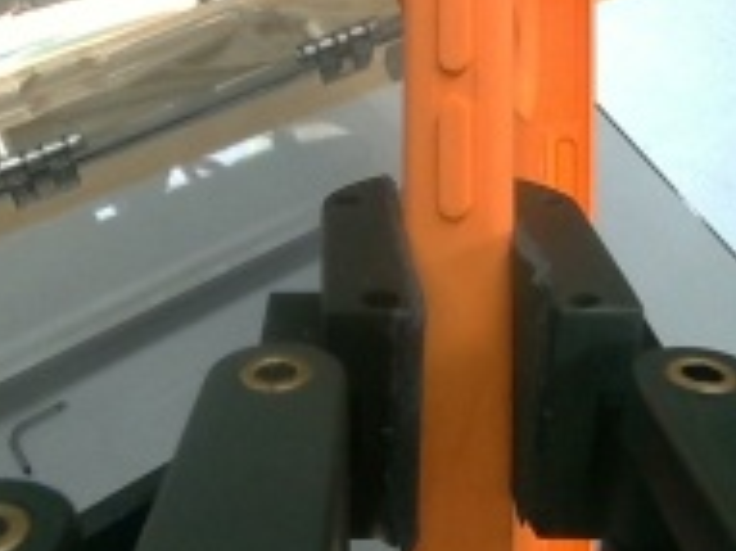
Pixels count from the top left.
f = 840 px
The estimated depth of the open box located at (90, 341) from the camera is 31 cm.
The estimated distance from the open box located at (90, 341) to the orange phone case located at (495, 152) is 25 cm.
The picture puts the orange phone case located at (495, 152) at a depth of 10 cm.
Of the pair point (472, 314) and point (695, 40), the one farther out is point (695, 40).
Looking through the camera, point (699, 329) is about 28 cm away.
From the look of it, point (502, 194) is 10 cm from the camera.
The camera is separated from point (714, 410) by 7 cm.
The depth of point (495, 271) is 10 cm.
